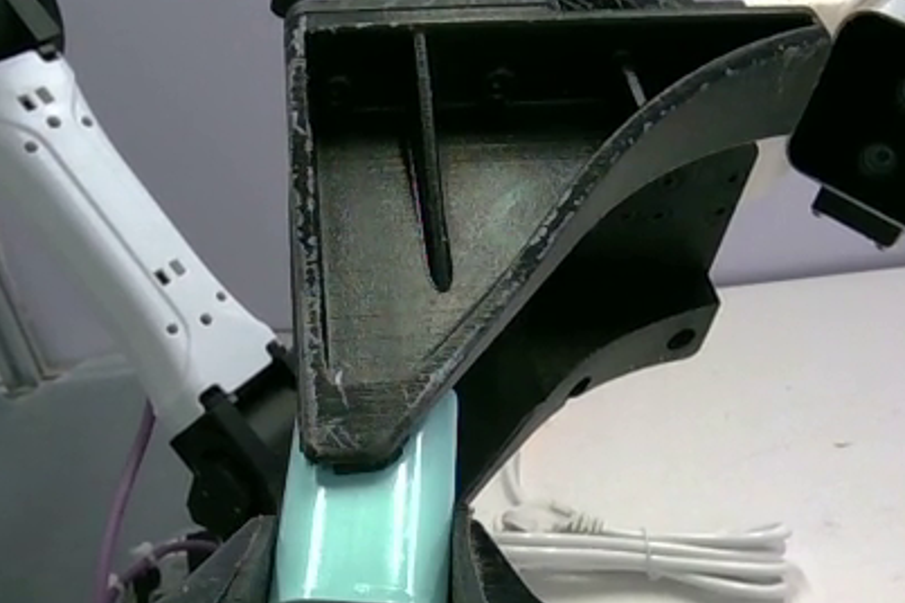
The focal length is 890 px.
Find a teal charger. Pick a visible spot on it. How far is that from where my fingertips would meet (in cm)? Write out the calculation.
Where the fingertips would meet: at (361, 539), depth: about 14.9 cm
Teal charger: at (363, 536), depth: about 12.5 cm
Forward = object depth - fingertip depth = 12.5 - 14.9 = -2.4 cm
Right of the fingertips: about 0.1 cm
Down from the fingertips: about -0.3 cm
Total distance = sqrt(forward^2 + right^2 + down^2) = sqrt((-2.4)^2 + 0.1^2 + (-0.3)^2) = 2.4 cm
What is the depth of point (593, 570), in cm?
52.7
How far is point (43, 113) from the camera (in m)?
0.426
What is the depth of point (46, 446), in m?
0.694
